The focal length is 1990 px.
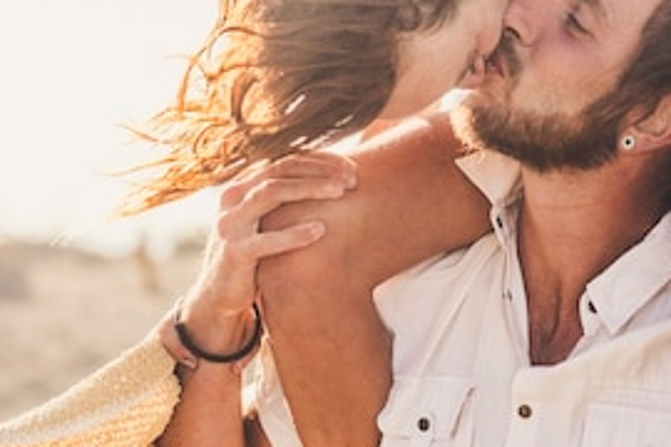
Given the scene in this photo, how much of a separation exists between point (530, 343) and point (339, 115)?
514mm

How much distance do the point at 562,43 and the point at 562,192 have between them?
0.27 metres

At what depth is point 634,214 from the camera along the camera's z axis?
3.43m

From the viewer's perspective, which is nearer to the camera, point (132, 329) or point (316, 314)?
point (316, 314)

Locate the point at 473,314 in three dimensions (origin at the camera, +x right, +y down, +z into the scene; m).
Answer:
(0.24, 0.16, 3.49)

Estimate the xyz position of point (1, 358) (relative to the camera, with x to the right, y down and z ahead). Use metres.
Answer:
(-2.06, 0.83, 12.62)

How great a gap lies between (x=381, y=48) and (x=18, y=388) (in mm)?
8854

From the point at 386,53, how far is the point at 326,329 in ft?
1.69

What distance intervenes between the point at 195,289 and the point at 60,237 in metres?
0.25

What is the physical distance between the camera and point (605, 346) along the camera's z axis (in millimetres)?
3218

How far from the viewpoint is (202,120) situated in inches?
135

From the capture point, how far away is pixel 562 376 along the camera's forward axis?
3240 millimetres

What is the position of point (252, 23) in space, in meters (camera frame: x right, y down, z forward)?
(-0.14, -0.33, 3.31)

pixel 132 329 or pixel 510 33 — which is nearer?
pixel 510 33

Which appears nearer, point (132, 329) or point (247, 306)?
point (247, 306)

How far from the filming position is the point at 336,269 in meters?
3.48

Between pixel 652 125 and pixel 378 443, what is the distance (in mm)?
720

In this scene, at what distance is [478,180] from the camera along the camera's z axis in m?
3.55

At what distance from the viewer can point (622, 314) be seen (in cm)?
325

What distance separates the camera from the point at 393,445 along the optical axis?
3.40m

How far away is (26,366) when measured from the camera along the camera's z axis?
12543mm
